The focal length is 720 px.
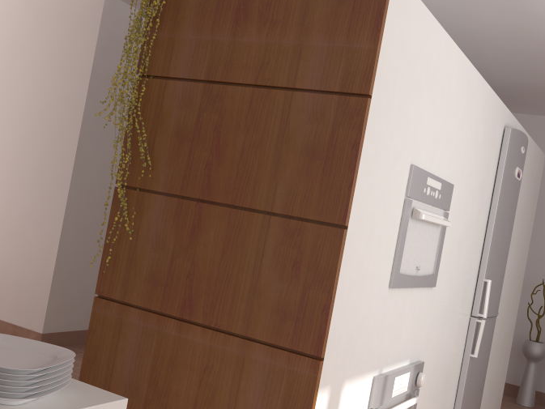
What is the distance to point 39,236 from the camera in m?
5.04

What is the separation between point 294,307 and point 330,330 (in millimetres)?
130

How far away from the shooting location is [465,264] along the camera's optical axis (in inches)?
142

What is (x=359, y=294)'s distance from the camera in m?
2.34

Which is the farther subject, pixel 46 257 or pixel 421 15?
pixel 46 257

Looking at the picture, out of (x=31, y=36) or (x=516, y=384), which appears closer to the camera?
(x=31, y=36)

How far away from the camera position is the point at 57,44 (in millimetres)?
5138

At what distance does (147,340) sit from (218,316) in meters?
0.29

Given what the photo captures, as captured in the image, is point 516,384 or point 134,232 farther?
point 516,384

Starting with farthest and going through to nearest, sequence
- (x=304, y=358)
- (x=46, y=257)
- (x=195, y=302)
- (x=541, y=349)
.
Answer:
(x=541, y=349)
(x=46, y=257)
(x=195, y=302)
(x=304, y=358)

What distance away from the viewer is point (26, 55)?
528cm

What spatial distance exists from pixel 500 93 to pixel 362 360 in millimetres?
4003

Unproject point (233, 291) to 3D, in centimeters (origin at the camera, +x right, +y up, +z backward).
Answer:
(-12, -28, -230)

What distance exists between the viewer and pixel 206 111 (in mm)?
2418

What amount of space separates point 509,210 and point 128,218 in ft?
7.96

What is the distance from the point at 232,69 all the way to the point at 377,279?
87 centimetres

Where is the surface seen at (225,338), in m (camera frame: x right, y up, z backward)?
(-0.15, -0.43, -2.30)

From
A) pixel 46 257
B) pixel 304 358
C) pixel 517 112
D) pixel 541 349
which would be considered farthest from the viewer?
pixel 517 112

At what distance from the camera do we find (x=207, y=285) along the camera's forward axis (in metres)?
2.35

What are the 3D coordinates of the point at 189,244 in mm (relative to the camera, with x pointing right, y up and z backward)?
(-279, -132, -2398)

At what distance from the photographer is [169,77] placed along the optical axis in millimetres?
2510

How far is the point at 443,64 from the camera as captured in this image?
2761 mm

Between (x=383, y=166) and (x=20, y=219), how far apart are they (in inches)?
139
